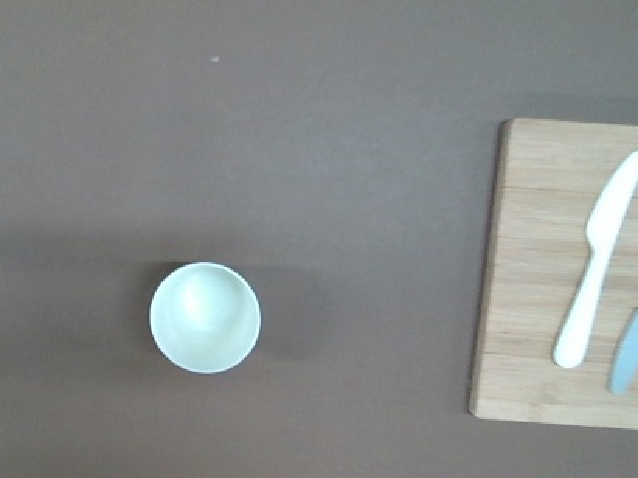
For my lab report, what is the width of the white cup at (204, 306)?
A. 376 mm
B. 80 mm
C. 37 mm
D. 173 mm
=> B. 80 mm
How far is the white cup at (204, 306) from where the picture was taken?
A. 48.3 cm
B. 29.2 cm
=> A. 48.3 cm
